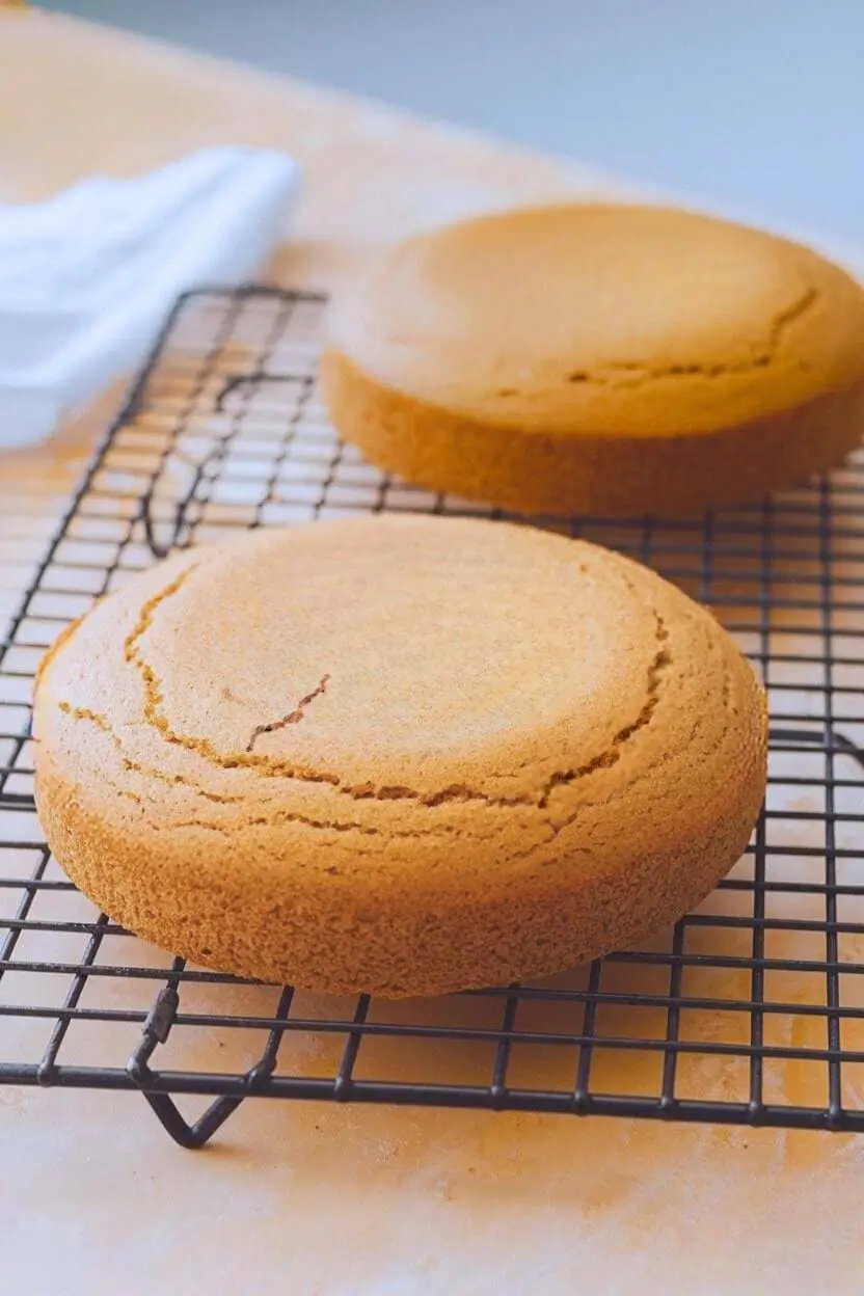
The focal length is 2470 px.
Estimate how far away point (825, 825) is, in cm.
76.6
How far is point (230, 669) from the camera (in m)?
0.699
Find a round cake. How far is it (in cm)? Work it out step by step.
Pixel: (398, 756)
Opposite edges: (41, 756), (760, 751)
Size in the image = √((760 − 41)² + (756 − 751)²) = 719 px
Physical size ≈ 19.6 cm
Depth = focal length × physical size / size in the image = 2470 × 19.6 / 719 = 67.3 cm
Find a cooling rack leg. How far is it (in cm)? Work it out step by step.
Pixel: (146, 1077)
Opposite edges: (176, 961), (195, 1148)
Size in the image = √((195 − 176)² + (1148 − 961)²) = 188 px
Physical size ≈ 4.9 cm
Depth = focal length × physical size / size in the image = 2470 × 4.9 / 188 = 64.4 cm
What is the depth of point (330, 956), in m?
0.650
